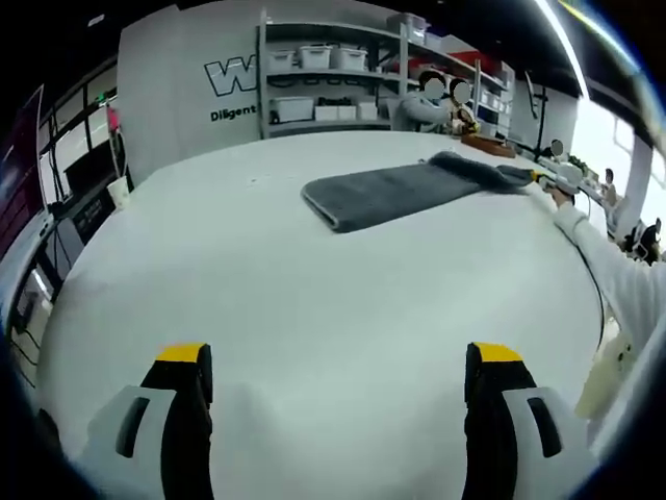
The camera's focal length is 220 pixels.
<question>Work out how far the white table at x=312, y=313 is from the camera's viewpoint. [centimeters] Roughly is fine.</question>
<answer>18</answer>
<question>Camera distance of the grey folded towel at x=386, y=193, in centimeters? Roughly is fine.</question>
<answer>34</answer>
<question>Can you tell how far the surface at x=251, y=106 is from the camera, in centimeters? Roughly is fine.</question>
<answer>200</answer>
